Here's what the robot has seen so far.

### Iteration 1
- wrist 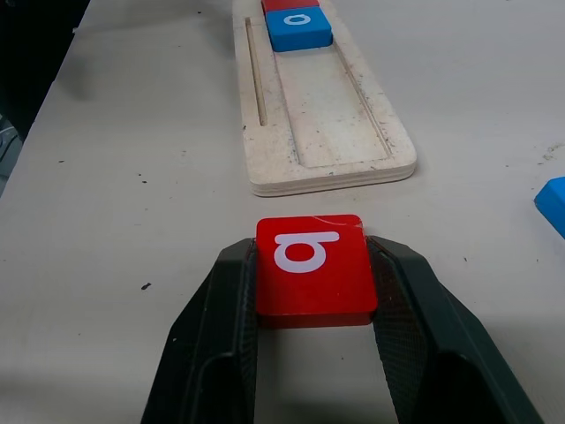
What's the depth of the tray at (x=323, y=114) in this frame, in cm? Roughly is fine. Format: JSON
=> {"value_cm": 14}
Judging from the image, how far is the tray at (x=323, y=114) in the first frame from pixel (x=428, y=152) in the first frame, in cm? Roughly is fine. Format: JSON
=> {"value_cm": 4}
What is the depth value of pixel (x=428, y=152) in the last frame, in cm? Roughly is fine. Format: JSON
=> {"value_cm": 13}

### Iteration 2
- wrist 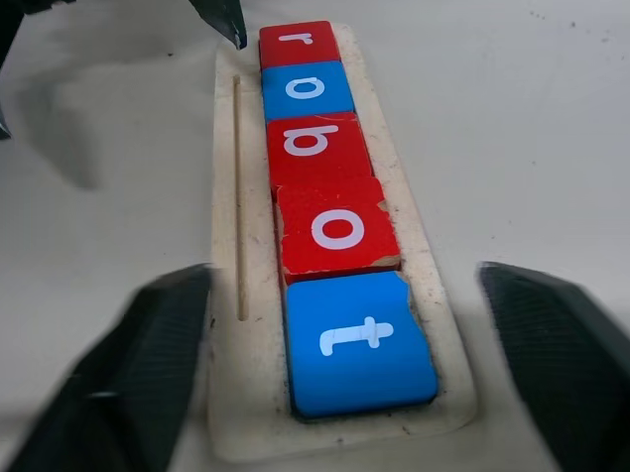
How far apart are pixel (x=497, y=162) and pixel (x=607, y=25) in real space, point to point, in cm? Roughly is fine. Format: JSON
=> {"value_cm": 11}
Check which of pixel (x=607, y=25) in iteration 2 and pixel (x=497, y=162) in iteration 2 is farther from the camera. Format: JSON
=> {"value": "pixel (x=607, y=25) in iteration 2"}
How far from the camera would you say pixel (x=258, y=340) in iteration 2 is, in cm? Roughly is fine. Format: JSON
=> {"value_cm": 10}
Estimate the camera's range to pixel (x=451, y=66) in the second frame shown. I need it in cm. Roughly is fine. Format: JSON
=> {"value_cm": 16}
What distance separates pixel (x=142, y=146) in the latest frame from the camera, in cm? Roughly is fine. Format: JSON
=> {"value_cm": 14}
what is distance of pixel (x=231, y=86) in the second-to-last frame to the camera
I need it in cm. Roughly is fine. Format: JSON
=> {"value_cm": 16}
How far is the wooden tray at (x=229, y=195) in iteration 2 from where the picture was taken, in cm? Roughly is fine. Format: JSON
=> {"value_cm": 12}
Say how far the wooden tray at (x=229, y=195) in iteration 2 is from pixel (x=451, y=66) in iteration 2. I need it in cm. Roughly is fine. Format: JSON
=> {"value_cm": 11}
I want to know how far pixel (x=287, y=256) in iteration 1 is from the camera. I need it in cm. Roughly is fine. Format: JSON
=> {"value_cm": 9}
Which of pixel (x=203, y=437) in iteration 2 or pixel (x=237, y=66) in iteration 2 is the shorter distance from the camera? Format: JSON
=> {"value": "pixel (x=203, y=437) in iteration 2"}
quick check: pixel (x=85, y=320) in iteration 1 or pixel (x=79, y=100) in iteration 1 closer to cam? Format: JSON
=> {"value": "pixel (x=85, y=320) in iteration 1"}
